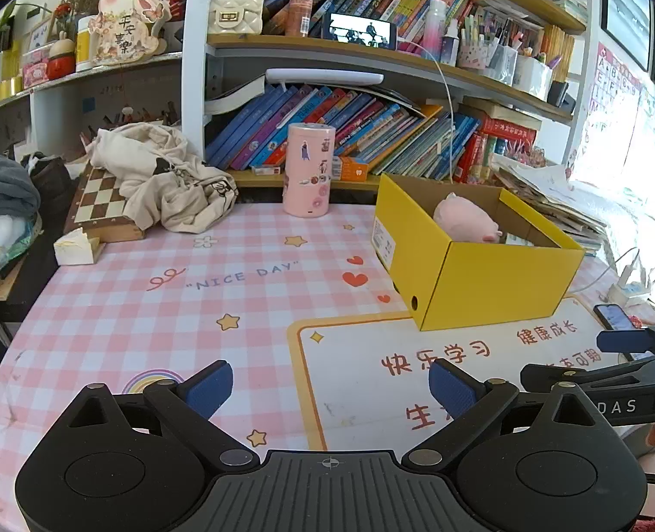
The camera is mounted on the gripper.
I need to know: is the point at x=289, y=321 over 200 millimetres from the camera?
yes
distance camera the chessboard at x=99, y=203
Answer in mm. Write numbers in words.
four hundred thirty-three millimetres
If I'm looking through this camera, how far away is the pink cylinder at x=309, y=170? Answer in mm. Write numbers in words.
five hundred thirty-three millimetres
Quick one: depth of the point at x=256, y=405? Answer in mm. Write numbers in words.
two hundred fifty-four millimetres
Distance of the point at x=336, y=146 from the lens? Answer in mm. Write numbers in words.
six hundred seventy-five millimetres
